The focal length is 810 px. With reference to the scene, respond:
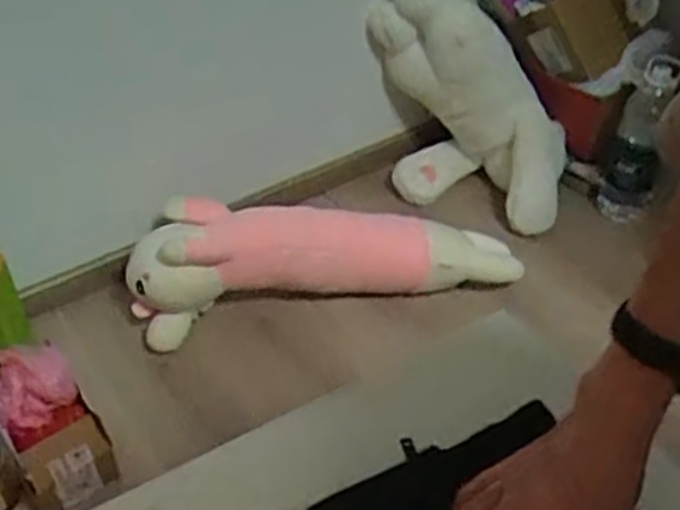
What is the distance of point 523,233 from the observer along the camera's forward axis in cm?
161.4

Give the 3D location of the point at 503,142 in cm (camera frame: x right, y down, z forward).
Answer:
(33.6, -23.0, 167.5)

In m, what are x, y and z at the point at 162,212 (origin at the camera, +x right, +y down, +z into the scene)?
(-0.321, -0.078, 1.463)

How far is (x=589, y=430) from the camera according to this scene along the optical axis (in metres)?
0.55

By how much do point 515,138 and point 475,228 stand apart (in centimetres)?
19.7

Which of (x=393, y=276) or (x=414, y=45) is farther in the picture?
(x=414, y=45)

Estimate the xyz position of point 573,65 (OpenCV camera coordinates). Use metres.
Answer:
(0.460, -0.373, 1.605)

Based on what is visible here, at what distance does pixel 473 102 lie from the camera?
62.47 inches

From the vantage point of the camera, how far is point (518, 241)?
160.9 centimetres

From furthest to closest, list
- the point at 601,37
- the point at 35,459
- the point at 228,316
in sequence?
the point at 601,37
the point at 228,316
the point at 35,459

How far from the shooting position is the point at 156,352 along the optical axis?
1.39 metres

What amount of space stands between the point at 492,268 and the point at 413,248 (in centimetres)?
14.9

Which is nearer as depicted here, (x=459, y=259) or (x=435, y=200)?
(x=459, y=259)

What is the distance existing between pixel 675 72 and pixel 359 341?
2.458ft

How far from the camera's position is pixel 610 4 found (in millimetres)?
1600

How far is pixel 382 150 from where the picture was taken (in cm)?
178.6

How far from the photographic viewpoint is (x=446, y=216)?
1645 millimetres

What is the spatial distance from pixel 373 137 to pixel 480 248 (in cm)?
45.3

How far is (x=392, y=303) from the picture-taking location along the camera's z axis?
1.52 meters

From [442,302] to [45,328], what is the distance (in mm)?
708

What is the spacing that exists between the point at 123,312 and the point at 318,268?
0.36m

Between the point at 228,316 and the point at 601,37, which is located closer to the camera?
the point at 228,316

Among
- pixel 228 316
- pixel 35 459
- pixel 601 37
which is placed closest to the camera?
pixel 35 459
